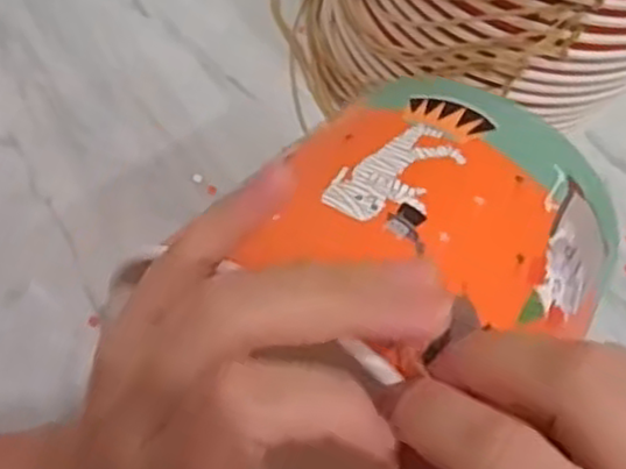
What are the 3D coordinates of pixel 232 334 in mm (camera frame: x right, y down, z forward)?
(-20, 23, 187)

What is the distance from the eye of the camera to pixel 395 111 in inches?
12.21

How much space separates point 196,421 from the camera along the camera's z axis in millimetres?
186

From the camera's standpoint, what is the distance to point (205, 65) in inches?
17.48

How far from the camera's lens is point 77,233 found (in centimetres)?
39.5

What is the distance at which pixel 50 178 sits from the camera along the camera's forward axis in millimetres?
398

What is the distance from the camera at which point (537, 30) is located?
0.341m

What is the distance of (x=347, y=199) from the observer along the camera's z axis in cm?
26.8

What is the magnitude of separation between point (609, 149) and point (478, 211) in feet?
0.753

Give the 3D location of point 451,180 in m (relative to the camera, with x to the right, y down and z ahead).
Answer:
(0.044, -0.019, 0.282)

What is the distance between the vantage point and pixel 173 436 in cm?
19.1

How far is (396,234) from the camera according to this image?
26.2cm

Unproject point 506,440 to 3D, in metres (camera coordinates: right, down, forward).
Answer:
(0.039, 0.043, 0.181)
